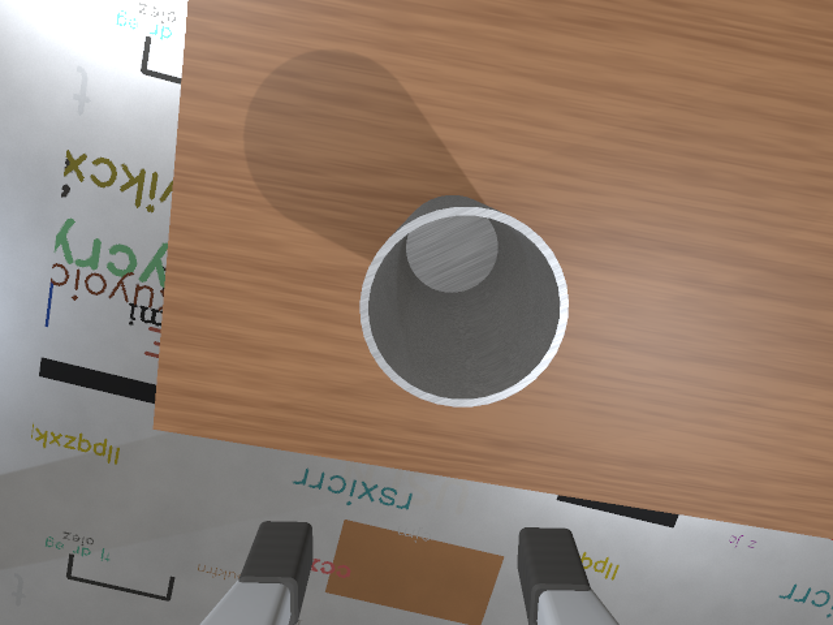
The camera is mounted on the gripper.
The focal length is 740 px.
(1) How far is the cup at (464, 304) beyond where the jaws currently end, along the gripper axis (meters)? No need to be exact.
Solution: 0.24 m
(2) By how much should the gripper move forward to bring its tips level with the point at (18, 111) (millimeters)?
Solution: 259 mm
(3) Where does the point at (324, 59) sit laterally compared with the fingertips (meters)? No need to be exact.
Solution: left 0.05 m
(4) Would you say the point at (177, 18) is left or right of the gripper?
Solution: left
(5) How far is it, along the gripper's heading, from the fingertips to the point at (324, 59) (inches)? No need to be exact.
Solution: 10 in
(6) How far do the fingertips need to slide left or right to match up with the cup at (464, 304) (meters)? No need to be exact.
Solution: right 0.02 m
